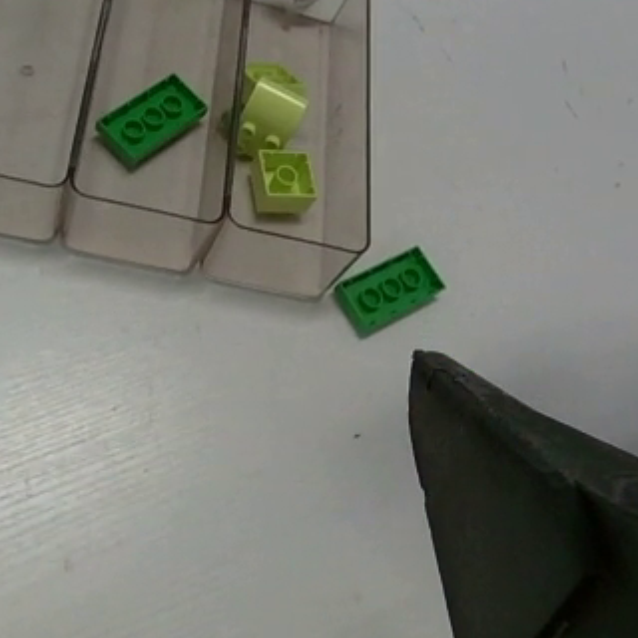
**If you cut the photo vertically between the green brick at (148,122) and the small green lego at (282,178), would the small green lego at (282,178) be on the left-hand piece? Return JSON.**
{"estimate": "no"}

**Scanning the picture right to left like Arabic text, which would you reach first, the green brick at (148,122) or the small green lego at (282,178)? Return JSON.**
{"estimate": "the small green lego"}

